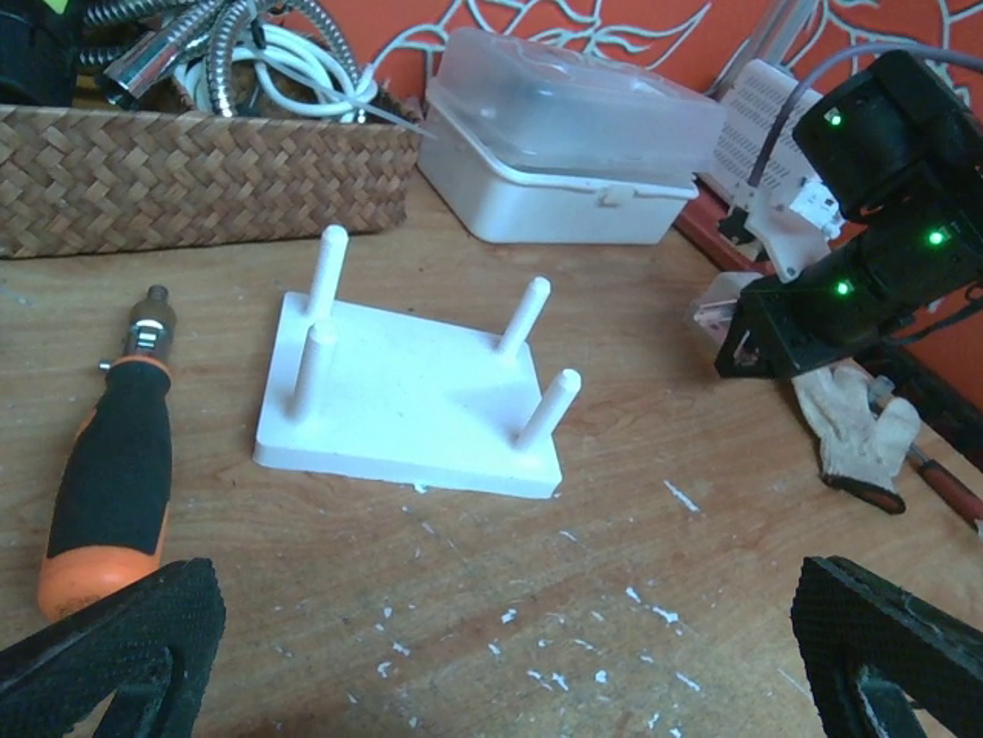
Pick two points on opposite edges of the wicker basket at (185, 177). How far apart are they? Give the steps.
Real size ≈ 7.7 cm
Edges: (209, 117), (209, 245)
Size in the image = 245 − 117 = 128 px
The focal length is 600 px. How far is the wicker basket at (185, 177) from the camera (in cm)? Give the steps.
Depth = focal length × real size / size in the image = 600 × 7.7 / 128 = 36.1 cm
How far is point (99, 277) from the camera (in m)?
0.330
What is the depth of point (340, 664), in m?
0.234
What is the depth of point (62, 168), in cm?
29.4
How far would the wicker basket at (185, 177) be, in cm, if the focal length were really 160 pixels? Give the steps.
Depth = focal length × real size / size in the image = 160 × 7.7 / 128 = 9.6 cm
